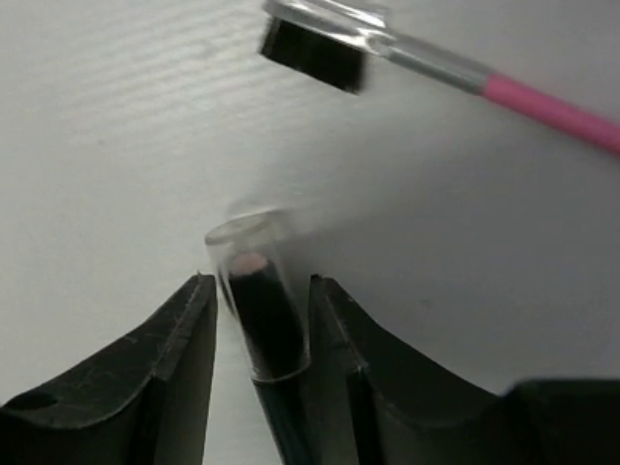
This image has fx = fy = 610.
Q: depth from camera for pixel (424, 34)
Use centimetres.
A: 12.8 cm.
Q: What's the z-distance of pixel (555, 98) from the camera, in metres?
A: 0.127 m.
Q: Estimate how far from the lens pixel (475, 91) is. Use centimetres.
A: 12.8 cm.
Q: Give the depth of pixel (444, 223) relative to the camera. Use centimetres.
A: 14.0 cm.
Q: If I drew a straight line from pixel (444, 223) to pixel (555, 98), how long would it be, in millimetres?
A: 35 mm.
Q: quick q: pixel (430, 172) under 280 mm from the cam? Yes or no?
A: Yes.
